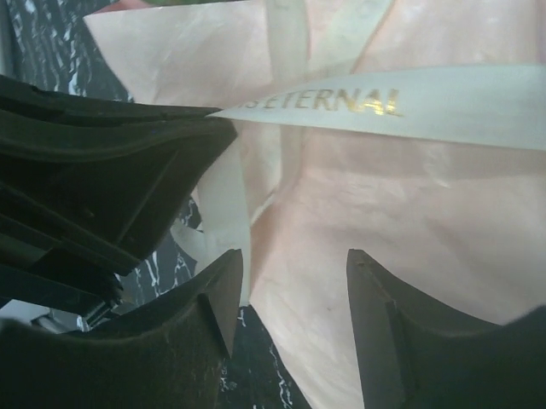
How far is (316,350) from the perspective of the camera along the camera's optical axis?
21.6 cm

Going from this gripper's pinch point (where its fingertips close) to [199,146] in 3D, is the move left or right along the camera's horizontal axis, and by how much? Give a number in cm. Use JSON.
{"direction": "left", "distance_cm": 4.3}

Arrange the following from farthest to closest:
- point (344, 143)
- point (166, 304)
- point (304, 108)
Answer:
point (344, 143)
point (304, 108)
point (166, 304)

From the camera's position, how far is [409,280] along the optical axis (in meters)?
0.176

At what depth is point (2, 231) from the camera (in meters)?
0.107

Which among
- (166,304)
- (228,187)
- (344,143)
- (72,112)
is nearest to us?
(166,304)

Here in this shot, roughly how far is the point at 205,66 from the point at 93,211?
102mm

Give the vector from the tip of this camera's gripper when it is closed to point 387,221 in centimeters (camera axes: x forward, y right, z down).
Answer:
(3.0, 4.8, -1.2)

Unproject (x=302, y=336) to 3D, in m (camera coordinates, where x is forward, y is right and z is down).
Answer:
(0.221, 0.018, 0.079)

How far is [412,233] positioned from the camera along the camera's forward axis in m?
0.171

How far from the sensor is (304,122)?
15.8cm

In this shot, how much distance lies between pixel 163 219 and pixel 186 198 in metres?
0.015

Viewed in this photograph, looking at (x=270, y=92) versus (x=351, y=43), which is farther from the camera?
(x=270, y=92)

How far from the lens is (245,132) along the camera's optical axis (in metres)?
0.207

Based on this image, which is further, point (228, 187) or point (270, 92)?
point (228, 187)

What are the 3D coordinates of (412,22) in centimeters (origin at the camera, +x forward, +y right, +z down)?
(15.3, 5.9, -7.7)

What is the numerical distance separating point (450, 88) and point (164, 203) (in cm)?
13.0

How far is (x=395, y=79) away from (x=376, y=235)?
0.266ft

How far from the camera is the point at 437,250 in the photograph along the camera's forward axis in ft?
0.539

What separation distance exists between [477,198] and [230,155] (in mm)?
131

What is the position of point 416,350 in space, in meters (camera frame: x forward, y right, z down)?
(0.060, 0.024, 0.024)

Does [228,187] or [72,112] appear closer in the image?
[72,112]

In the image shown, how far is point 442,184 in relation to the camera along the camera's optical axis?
0.158 m

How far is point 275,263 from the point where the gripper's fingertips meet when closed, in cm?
8.2

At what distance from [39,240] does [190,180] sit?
0.076m

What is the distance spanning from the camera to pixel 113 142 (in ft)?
0.443

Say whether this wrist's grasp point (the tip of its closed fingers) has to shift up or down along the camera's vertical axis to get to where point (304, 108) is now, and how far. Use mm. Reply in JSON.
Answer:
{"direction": "up", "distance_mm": 62}
